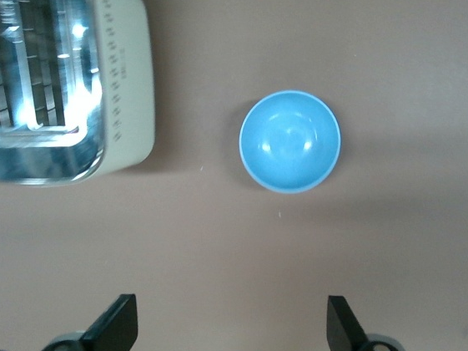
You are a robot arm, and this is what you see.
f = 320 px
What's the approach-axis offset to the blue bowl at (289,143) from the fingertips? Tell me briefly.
It's 0.317 meters.
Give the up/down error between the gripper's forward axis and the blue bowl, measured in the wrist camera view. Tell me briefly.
Jog 0.106 meters up.
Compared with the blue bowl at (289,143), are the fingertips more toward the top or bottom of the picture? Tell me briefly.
The fingertips are nearer the bottom of the picture than the blue bowl at (289,143).
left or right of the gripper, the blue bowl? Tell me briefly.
Going by the photo, right.
